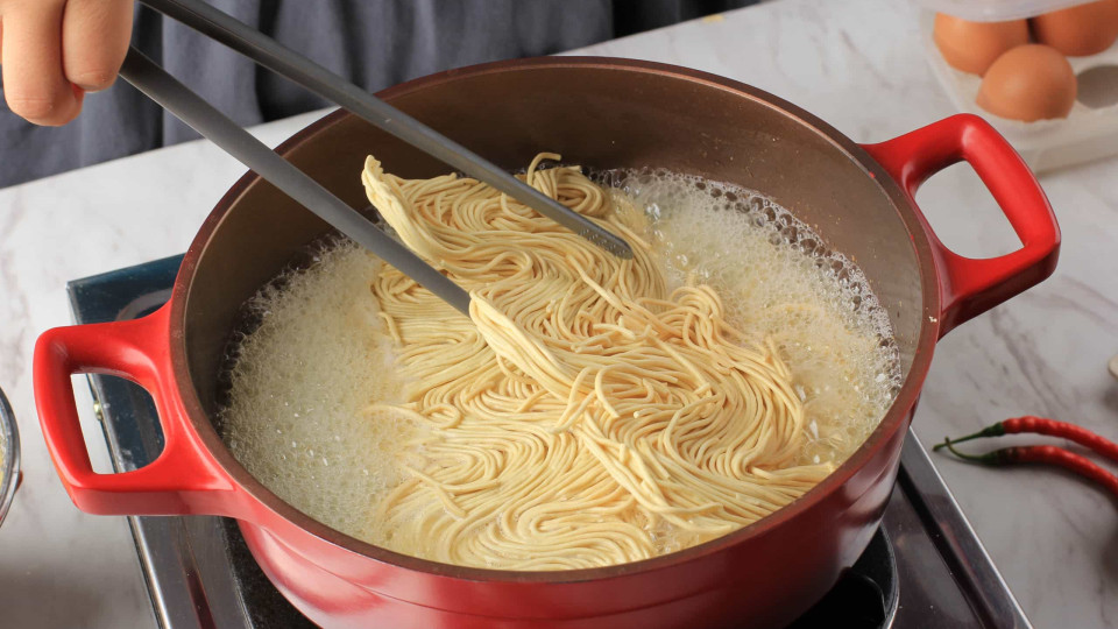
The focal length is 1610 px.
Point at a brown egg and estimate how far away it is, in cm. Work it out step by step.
Pixel: (1028, 84)
Opposite edges: (978, 91), (1074, 78)
Span in pixels = √((1074 − 978)² + (91 − 78)²) = 97 px
True span ≈ 4.3 cm
Distance from the camera = focal length × true span / span in pixels = 1610 × 4.3 / 97 = 71.4 cm
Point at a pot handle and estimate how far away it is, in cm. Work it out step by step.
Pixel: (1005, 189)
Opposite edges: (938, 124), (1014, 294)
Span in pixels = √((1014 − 938)² + (294 − 124)²) = 186 px
True span ≈ 6.4 cm
Distance from the camera = focal length × true span / span in pixels = 1610 × 6.4 / 186 = 55.4 cm
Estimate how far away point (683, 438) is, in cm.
55.7
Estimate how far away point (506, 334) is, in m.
0.574
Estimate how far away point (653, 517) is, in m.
0.534
